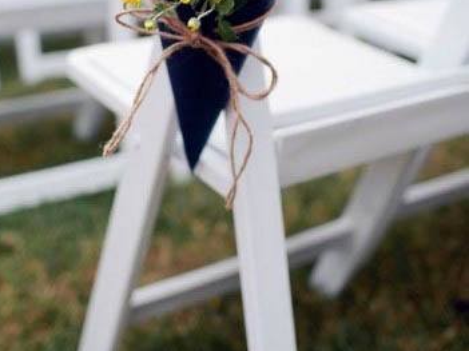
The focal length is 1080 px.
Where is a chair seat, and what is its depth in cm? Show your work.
Position in the image: (287, 48)
Endpoints: (68, 70), (418, 70)
Span in pixels = 418 − 68 = 350 px
Actual span ≈ 37.2 cm
Distance = focal length × actual span / span in pixels = 1080 × 37.2 / 350 = 114.8 cm
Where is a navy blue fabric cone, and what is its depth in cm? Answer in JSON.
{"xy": [197, 63], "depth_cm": 94.3}
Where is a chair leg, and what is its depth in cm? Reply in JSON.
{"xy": [126, 238], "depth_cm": 114.0}
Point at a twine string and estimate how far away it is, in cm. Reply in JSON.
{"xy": [205, 43], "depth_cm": 91.5}
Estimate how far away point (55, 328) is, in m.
1.396
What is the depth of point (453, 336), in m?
1.375
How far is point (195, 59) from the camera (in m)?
0.942
